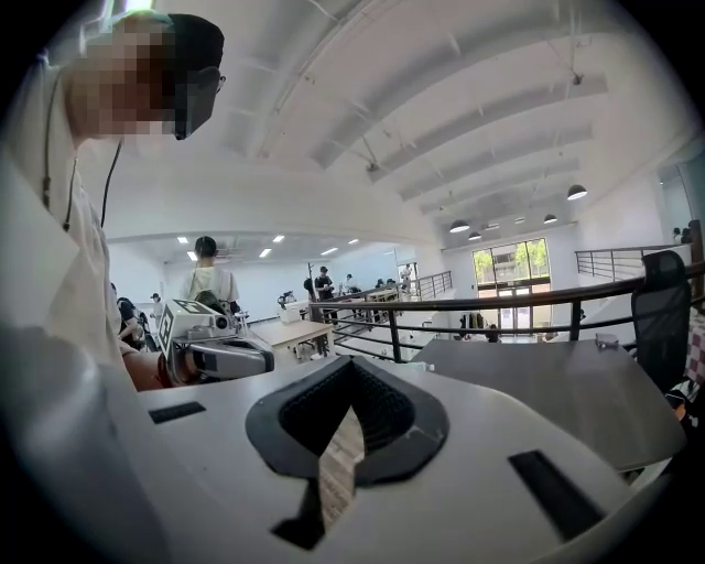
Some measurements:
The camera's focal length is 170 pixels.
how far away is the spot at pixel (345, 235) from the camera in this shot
approximately 2.90 m

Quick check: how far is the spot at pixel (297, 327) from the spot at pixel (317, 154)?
approximately 2.63 m

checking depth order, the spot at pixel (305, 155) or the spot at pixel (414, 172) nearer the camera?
the spot at pixel (305, 155)

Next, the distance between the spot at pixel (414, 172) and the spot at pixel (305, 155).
approximately 2.06 m

